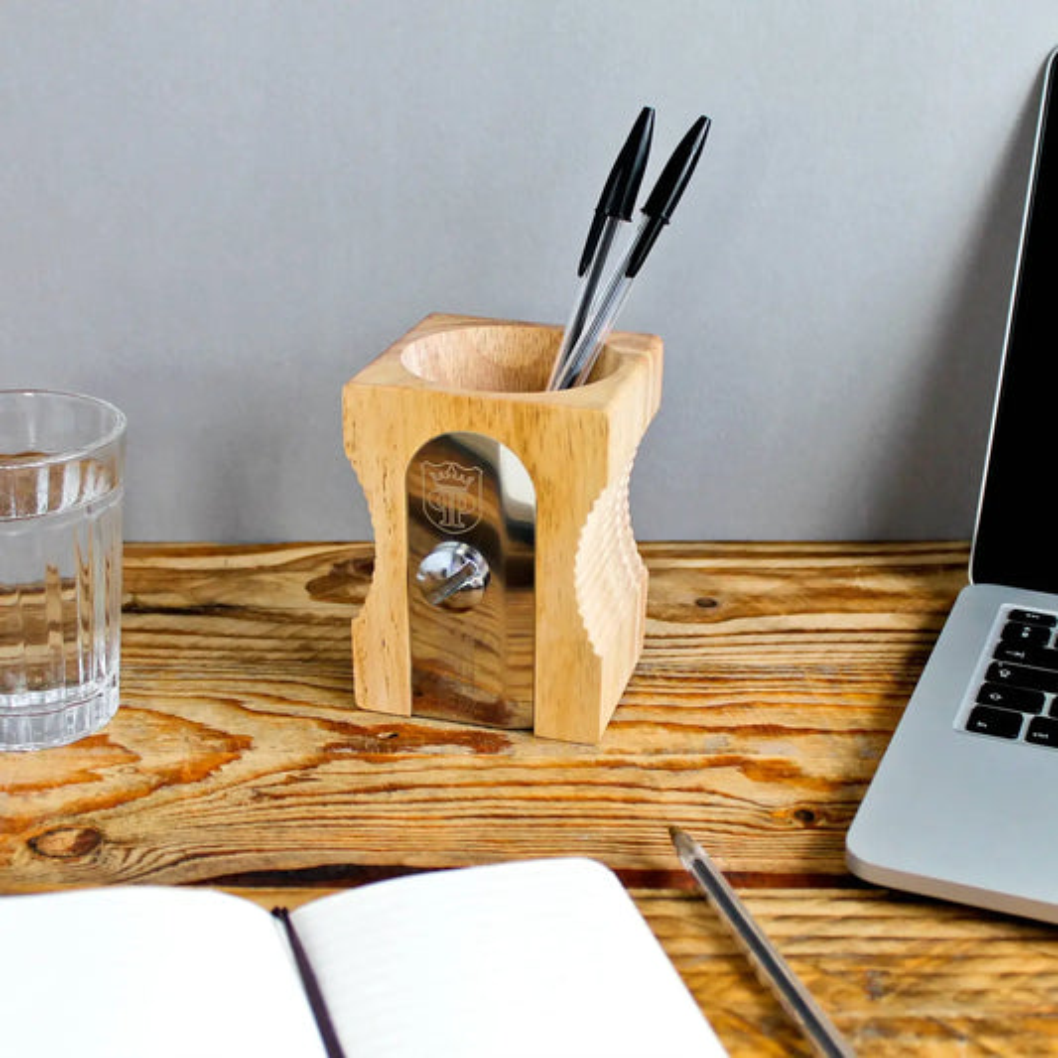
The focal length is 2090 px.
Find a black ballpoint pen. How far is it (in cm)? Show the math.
Position in the image: (608, 227)
Opposite edges: (550, 388), (650, 108)
Apparent size = √((650 − 550)² + (388 − 108)²) = 297 px
Actual size ≈ 8.8 cm
Distance from the camera = focal length × actual size / apparent size = 2090 × 8.8 / 297 = 61.9 cm
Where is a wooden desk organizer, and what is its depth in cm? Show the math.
Position in the image: (566, 503)
Opposite edges: (479, 320), (554, 737)
Apparent size = √((554 − 479)² + (737 − 320)²) = 424 px
Actual size ≈ 12.4 cm
Distance from the camera = focal length × actual size / apparent size = 2090 × 12.4 / 424 = 61.1 cm
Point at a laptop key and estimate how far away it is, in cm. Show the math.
Position in the image: (1011, 697)
Opposite edges: (977, 693), (1043, 703)
Apparent size = √((1043 − 977)² + (703 − 693)²) = 67 px
Actual size ≈ 1.9 cm
Distance from the camera = focal length × actual size / apparent size = 2090 × 1.9 / 67 = 59.3 cm
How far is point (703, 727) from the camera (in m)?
0.63
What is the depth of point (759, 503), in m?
0.75
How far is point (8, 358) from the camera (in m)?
0.73
